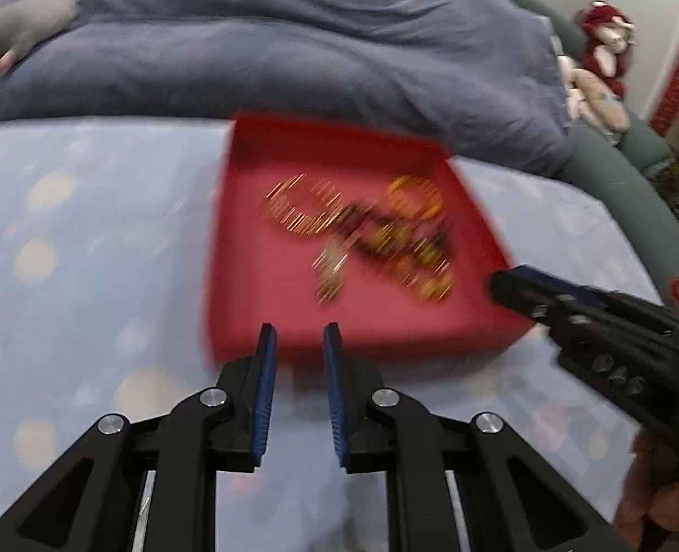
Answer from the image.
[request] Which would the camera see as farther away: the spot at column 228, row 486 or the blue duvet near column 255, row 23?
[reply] blue duvet near column 255, row 23
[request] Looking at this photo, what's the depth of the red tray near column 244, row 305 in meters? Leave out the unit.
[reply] 0.237
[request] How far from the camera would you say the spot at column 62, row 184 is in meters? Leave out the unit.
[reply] 0.252
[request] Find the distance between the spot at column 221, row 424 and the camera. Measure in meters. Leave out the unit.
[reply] 0.070
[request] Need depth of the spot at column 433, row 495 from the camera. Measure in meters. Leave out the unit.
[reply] 0.054
